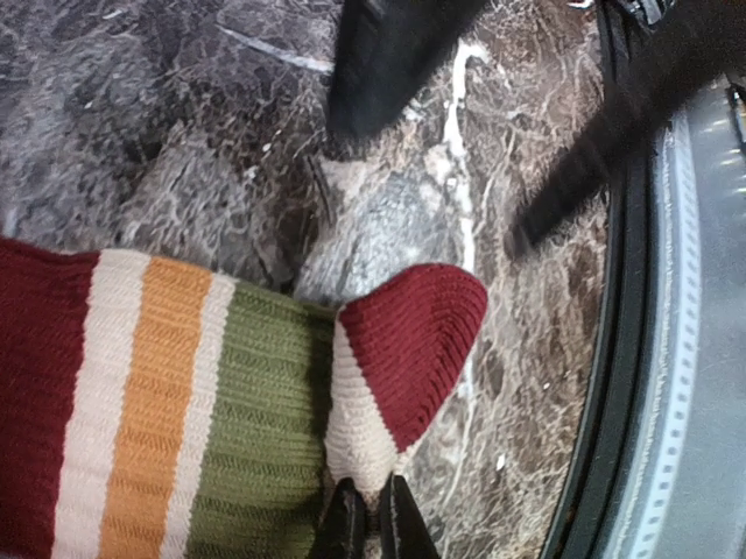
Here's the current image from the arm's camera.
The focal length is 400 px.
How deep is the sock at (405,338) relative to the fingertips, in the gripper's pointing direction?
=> About 8mm
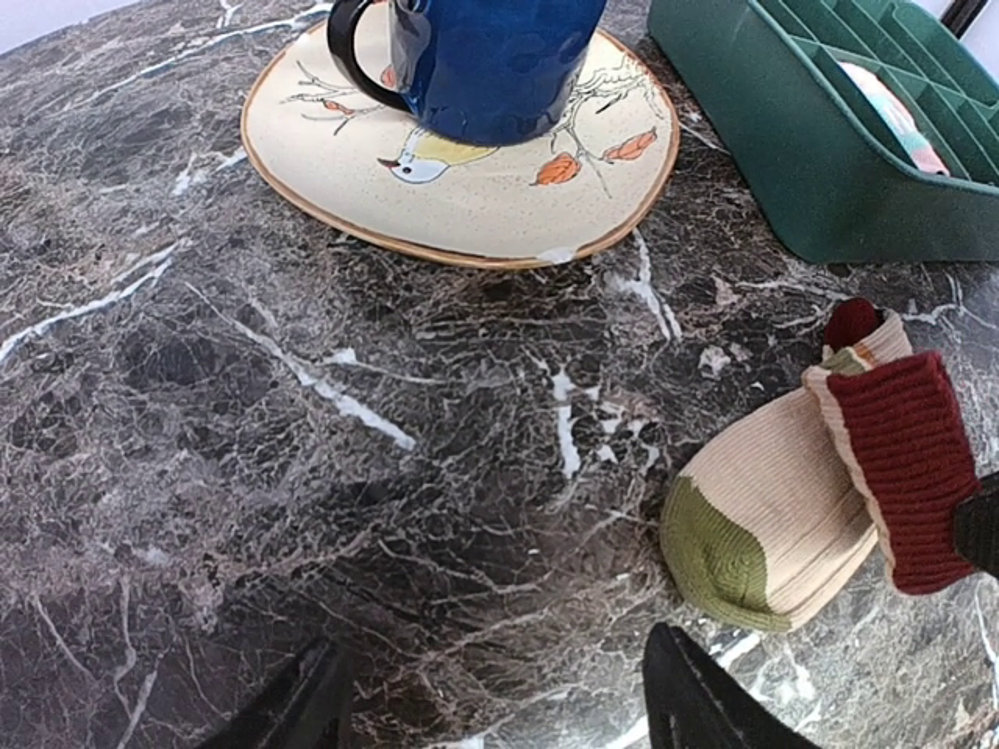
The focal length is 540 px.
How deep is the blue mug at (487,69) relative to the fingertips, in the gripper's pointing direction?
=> About 149mm
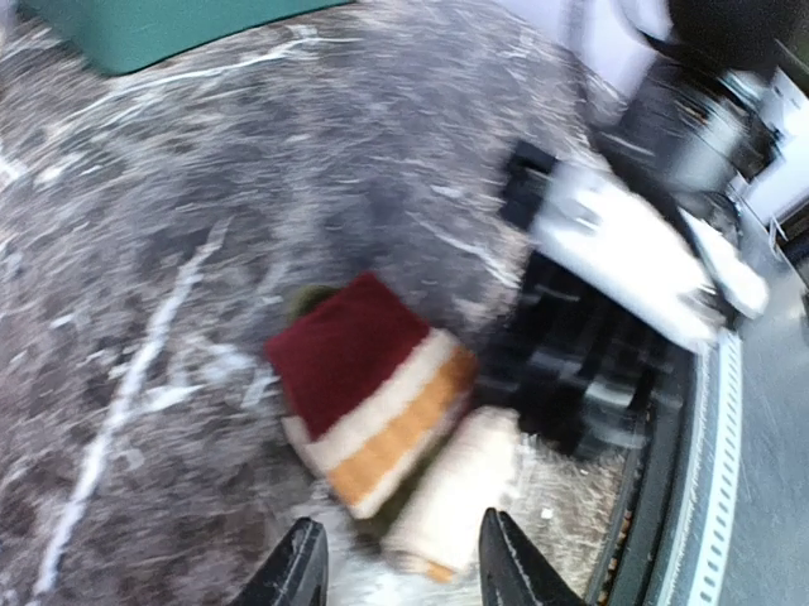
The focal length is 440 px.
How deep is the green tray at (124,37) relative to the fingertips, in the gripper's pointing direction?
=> About 164mm
